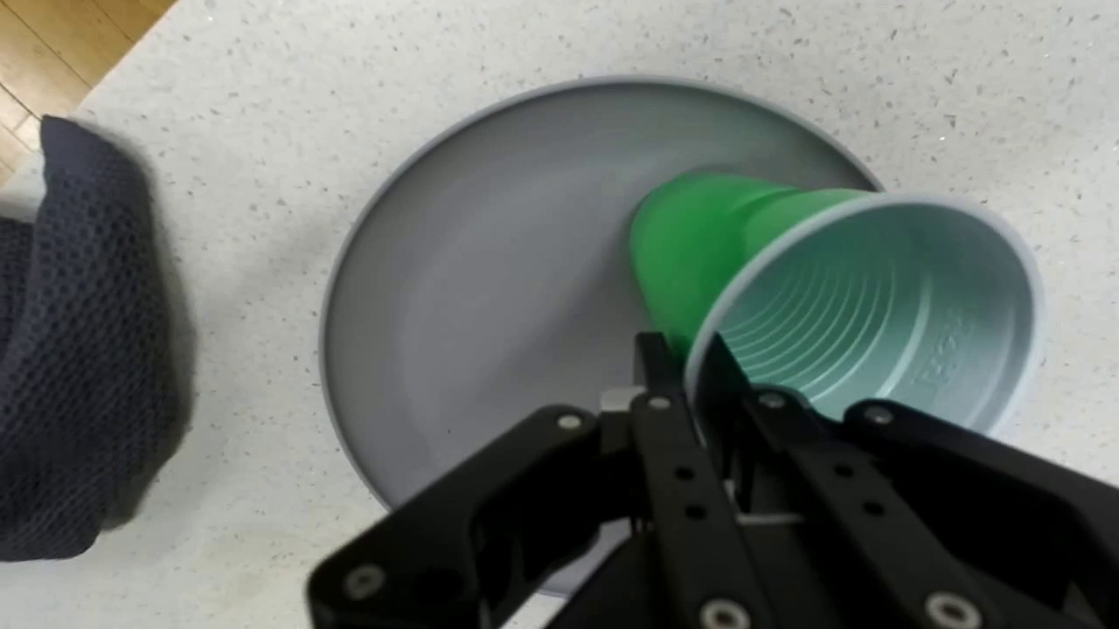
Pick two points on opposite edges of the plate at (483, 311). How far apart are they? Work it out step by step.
Physical size: about 22.4 cm
Opposite edges: (332, 417), (743, 95)
Size in pixels = sqrt((743 - 332)^2 + (417 - 95)^2) = 522 px
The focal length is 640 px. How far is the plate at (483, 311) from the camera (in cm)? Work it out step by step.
Depth = focal length * physical size / size in pixels = 640 * 22.4 / 522 = 27.5 cm
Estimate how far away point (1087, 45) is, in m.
0.233
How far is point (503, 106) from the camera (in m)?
0.235
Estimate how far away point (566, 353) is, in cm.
29.1
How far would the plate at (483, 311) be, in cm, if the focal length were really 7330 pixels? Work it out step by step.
Depth = focal length * physical size / size in pixels = 7330 * 22.4 / 522 = 314.5 cm
